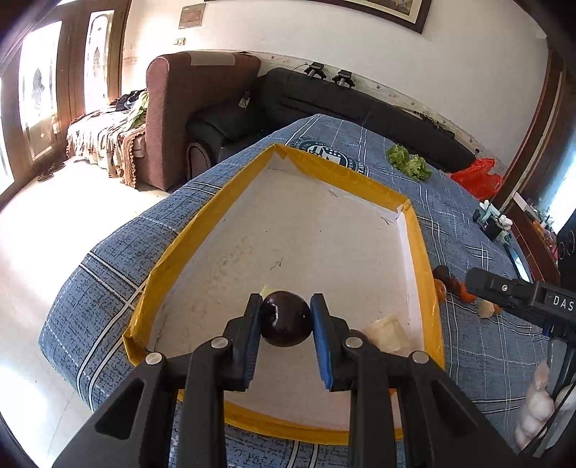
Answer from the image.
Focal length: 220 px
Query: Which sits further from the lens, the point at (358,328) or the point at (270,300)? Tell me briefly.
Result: The farther one is the point at (358,328).
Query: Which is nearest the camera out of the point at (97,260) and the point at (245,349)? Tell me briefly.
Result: The point at (245,349) is closest.
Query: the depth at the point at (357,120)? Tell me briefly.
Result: Close to 1283 mm.
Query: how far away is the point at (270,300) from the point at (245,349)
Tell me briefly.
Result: Straight line: 39 mm.
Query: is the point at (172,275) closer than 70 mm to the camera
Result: No
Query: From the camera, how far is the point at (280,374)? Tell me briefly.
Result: It's 139 mm away.
